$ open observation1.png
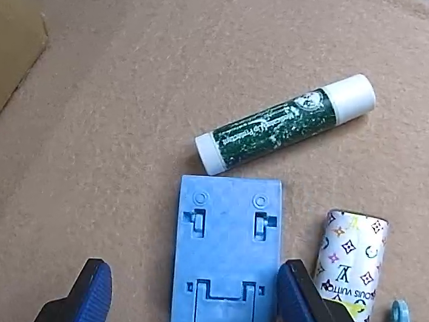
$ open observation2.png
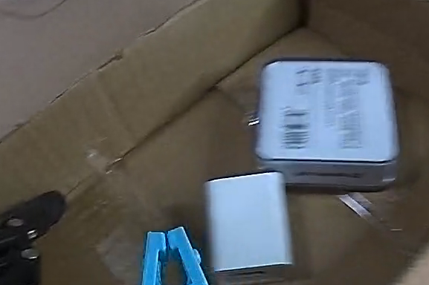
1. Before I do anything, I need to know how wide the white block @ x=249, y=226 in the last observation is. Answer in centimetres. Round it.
4
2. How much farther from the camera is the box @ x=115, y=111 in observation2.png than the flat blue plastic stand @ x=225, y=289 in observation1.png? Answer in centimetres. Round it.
12
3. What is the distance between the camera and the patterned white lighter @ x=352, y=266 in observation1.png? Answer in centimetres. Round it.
11
